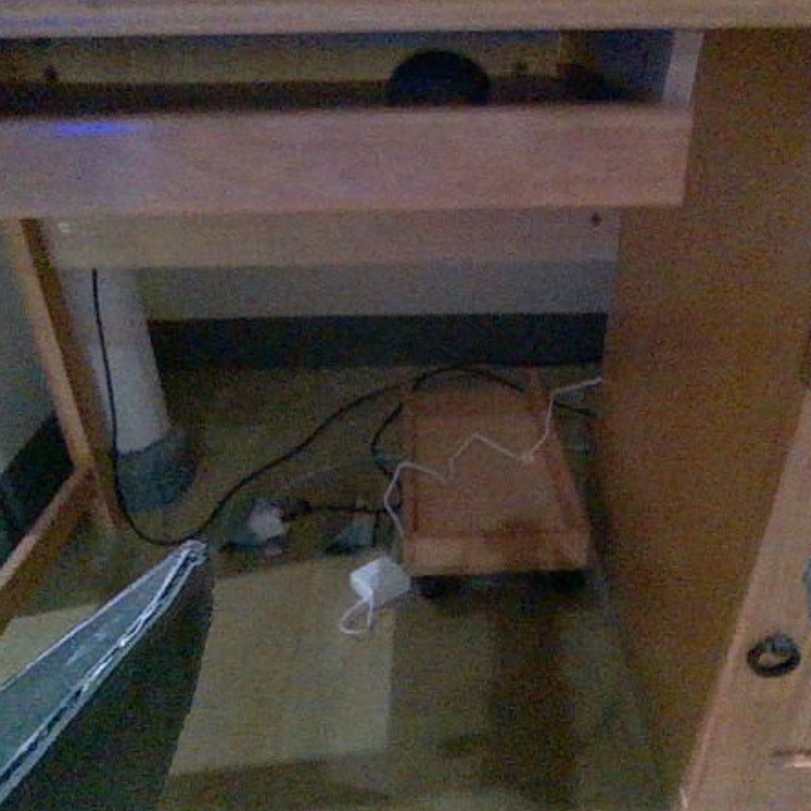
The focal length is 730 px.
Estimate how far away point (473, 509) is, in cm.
103.6
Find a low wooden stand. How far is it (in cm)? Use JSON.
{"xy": [489, 484], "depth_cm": 108.7}
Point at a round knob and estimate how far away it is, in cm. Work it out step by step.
Position in the image: (771, 652)
Edges: (753, 670), (794, 643)
Span in the image = sqrt((794 - 753)^2 + (670 - 643)^2) = 49 px
True span ≈ 3.9 cm
Distance = focal length * true span / span in the image = 730 * 3.9 / 49 = 58.1 cm
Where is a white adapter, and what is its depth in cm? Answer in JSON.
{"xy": [381, 581], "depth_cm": 96.8}
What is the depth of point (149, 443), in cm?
111.8
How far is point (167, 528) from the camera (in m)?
1.095
